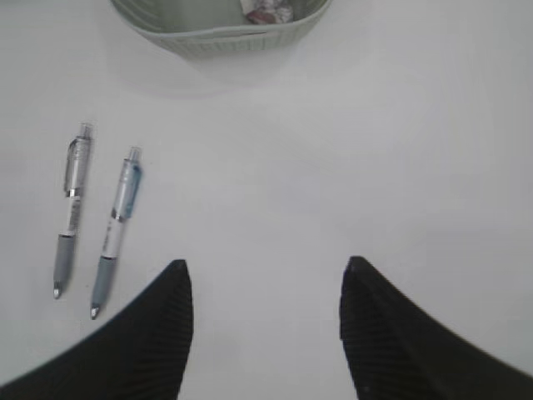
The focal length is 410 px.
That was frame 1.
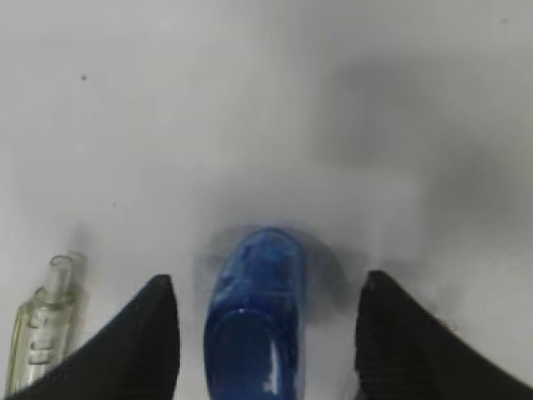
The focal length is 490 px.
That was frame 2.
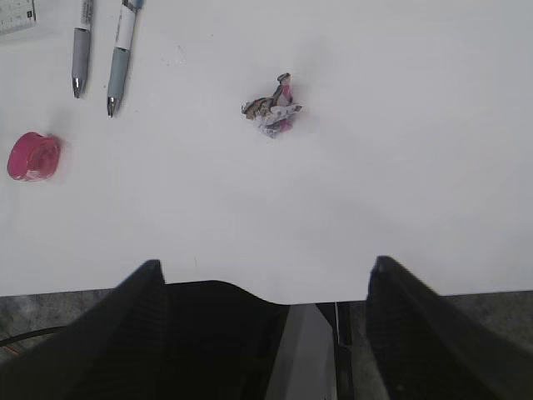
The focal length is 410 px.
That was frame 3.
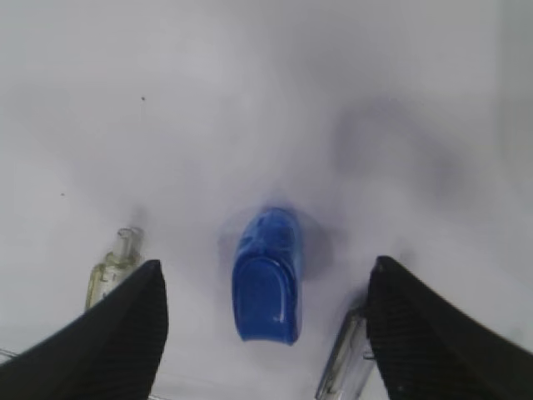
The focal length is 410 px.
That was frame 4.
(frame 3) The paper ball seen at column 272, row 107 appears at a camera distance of 27.2 cm.
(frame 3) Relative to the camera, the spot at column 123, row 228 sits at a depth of 35.6 cm.
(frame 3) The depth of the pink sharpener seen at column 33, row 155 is 33.3 cm.
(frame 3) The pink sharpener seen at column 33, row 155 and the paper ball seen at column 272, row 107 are 20.3 cm apart.
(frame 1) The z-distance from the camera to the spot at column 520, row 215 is 35.0 cm.
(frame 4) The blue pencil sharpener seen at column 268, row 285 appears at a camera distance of 11.4 cm.
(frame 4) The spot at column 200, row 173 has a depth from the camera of 14.4 cm.
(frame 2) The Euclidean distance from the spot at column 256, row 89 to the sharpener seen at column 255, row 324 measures 5.3 cm.
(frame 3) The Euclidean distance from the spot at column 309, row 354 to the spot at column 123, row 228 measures 62.5 cm.
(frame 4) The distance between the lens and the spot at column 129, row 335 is 9.1 cm.
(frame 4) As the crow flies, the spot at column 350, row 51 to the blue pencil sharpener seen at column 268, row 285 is 7.5 cm.
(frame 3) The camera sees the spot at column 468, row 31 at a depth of 29.3 cm.
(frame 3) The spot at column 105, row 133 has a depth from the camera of 35.1 cm.
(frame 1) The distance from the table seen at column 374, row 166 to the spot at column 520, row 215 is 13.0 cm.
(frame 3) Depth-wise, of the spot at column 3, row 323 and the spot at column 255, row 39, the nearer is the spot at column 255, row 39.
